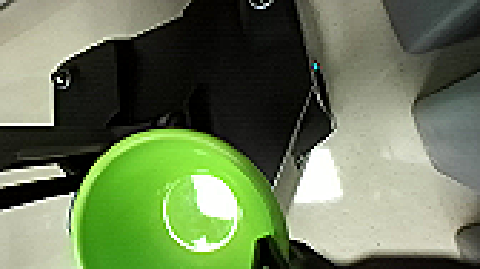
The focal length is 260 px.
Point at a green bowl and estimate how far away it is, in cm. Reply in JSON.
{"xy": [175, 207], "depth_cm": 18.4}
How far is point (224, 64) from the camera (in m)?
0.486
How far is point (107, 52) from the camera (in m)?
0.612
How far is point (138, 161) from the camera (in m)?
0.171
